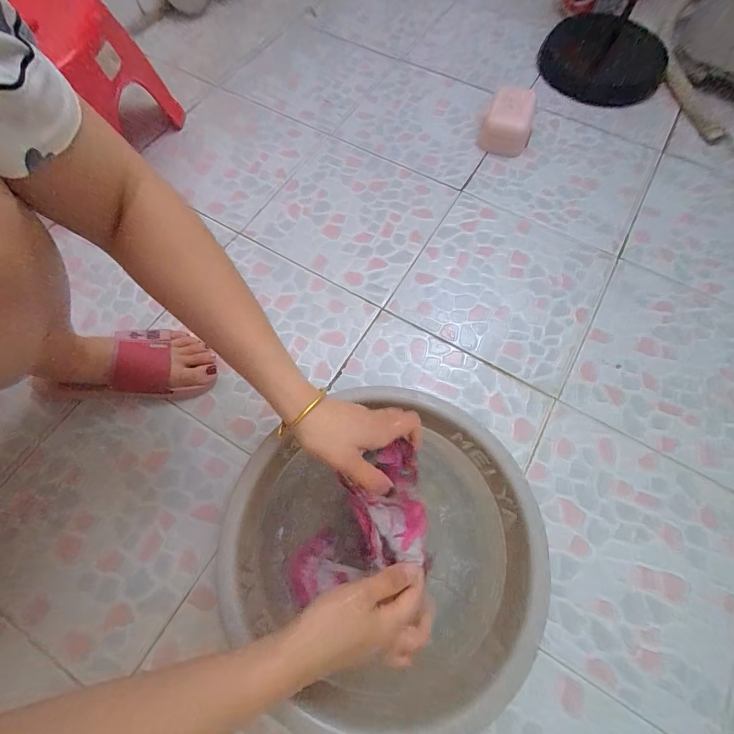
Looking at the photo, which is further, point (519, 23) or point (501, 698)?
point (519, 23)

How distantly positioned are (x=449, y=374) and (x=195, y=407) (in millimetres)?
375

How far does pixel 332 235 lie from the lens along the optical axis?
0.61 meters

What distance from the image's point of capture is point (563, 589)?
41.8cm

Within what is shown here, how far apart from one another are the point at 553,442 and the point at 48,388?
715 mm

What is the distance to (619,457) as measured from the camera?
1.559 feet

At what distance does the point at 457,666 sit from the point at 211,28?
47.91 inches

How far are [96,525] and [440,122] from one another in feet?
2.90

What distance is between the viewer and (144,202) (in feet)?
0.84

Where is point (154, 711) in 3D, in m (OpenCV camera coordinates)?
(-0.135, 0.218, 0.220)

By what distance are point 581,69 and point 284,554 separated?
114.6 centimetres

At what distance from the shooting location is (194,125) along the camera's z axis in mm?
691

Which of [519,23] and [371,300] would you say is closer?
[371,300]

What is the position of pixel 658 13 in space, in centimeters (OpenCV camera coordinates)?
(65.9, -79.8, 78.6)

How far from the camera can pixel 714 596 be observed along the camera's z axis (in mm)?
412

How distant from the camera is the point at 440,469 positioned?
0.45 meters

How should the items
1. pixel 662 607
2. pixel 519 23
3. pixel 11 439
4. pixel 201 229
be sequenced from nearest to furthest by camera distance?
pixel 201 229
pixel 662 607
pixel 11 439
pixel 519 23

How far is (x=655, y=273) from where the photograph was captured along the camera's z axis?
0.58m

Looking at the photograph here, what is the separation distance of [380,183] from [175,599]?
2.334ft

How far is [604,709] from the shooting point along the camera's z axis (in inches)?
14.88

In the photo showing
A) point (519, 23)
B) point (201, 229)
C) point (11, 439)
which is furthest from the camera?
point (519, 23)

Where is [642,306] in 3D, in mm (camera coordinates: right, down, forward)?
(442, -97, 559)

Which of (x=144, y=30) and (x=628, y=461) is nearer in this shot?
(x=628, y=461)
